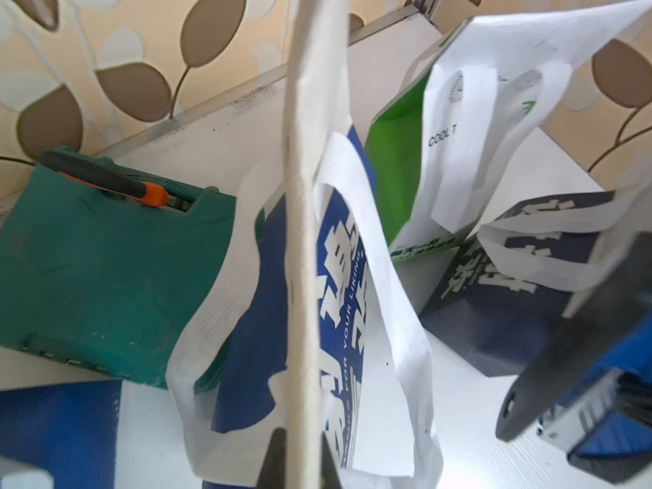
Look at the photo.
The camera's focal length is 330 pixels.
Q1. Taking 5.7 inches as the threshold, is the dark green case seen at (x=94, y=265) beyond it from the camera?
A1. yes

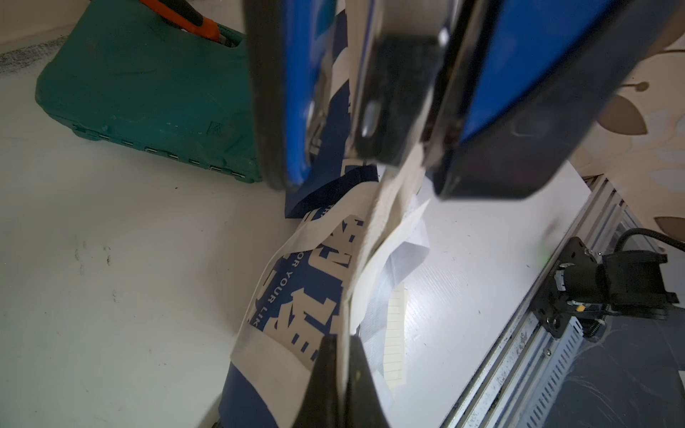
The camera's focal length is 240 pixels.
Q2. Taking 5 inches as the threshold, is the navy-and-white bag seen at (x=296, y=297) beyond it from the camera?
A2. yes

